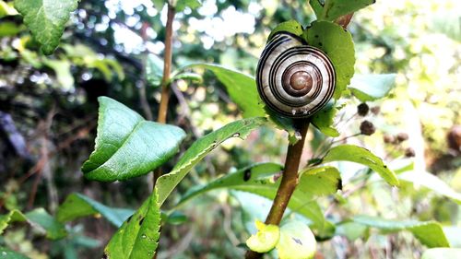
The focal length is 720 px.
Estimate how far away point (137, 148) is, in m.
0.192
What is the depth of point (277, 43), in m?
0.187
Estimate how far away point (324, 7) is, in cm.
18.8
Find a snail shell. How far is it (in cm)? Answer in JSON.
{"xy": [294, 76], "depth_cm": 18.9}
